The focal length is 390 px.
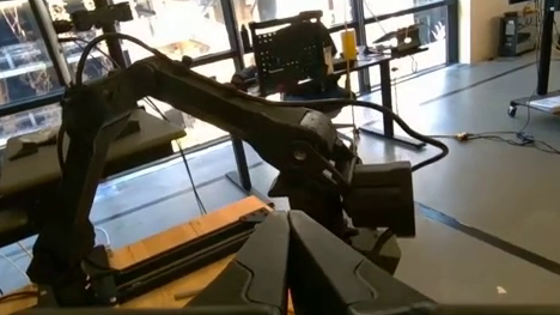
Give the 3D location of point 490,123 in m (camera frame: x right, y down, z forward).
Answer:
(1.779, -0.285, 3.414)

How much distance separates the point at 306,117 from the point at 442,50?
5580 millimetres

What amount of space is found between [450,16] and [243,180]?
4.018 metres

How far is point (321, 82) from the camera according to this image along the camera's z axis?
8.555 ft

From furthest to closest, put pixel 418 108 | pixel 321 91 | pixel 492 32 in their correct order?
pixel 492 32 > pixel 418 108 > pixel 321 91

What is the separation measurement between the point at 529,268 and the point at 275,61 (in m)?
1.680

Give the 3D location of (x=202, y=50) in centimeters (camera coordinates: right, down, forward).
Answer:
(-75.3, -103.1, 371.5)

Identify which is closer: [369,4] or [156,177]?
[156,177]

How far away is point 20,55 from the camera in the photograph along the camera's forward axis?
298.1 cm

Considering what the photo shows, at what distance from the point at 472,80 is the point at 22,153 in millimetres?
4841

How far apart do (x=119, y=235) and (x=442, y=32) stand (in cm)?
481.0

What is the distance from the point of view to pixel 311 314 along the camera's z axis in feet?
0.260

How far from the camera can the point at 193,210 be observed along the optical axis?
2.750 meters

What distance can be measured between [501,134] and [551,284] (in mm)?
1758

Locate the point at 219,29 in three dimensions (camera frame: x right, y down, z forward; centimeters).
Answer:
(-59.4, -124.5, 374.4)

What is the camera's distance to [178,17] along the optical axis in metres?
3.541

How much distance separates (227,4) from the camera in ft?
11.589

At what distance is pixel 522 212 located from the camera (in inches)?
86.35

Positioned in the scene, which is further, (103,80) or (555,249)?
(555,249)

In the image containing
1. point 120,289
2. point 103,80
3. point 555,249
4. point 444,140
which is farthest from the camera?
point 444,140

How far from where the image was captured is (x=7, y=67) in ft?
9.681

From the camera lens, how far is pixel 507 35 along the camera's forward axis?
539.8 centimetres
